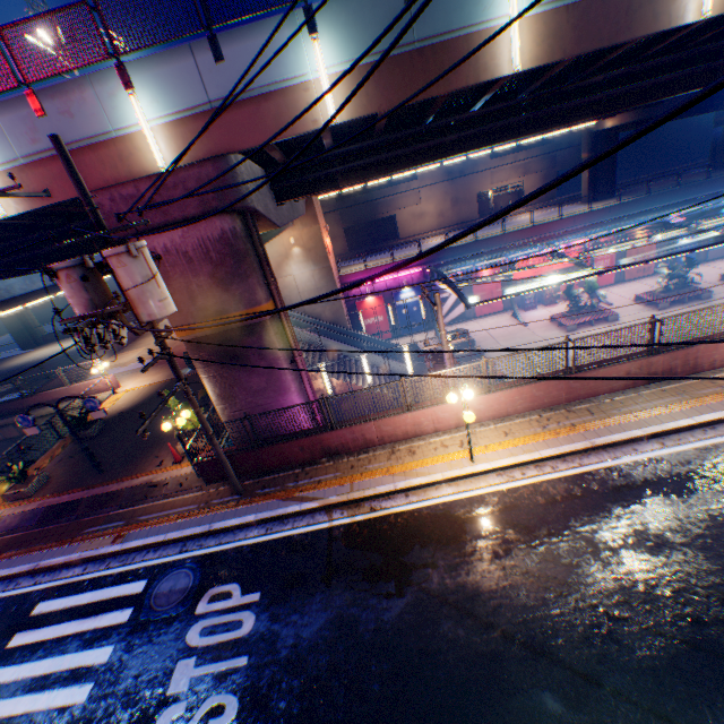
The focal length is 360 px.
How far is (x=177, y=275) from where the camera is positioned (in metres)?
10.9

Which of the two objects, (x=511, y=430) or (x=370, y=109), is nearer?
(x=370, y=109)

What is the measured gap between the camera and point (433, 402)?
11.3 metres

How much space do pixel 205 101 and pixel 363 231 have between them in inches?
1754

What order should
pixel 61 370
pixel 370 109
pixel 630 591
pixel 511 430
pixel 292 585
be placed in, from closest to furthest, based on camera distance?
pixel 630 591 < pixel 292 585 < pixel 370 109 < pixel 511 430 < pixel 61 370

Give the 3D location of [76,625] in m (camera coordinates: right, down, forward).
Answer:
(-7.10, 6.53, 8.99)

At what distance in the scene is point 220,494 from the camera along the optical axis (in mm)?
11719

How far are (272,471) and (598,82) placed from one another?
687 inches

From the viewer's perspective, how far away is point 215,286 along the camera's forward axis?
11.1 meters

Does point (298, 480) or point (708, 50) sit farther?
point (708, 50)

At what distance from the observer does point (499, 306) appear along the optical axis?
34188 millimetres

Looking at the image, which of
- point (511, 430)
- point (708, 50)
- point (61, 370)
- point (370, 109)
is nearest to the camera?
point (370, 109)

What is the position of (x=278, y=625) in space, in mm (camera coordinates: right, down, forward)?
(-1790, 5662, 7793)

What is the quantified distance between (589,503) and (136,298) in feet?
37.1

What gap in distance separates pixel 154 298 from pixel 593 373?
12.2 metres

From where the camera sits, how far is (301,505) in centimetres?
1045

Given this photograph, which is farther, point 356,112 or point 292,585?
point 356,112

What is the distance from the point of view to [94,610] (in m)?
9.24

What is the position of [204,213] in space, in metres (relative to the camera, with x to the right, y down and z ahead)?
(-4.41, -4.16, 10.12)

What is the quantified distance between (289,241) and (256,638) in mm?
24588

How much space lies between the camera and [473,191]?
49031mm

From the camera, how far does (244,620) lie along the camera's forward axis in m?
8.06

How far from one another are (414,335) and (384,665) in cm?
2972
